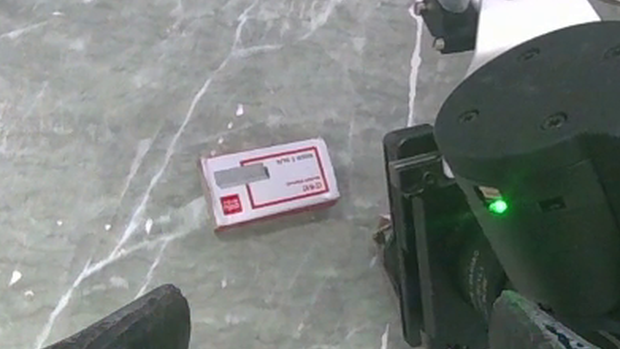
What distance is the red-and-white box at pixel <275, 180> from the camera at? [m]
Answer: 0.367
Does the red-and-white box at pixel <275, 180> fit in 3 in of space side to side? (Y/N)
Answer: Y
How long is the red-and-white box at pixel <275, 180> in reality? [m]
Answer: 0.068
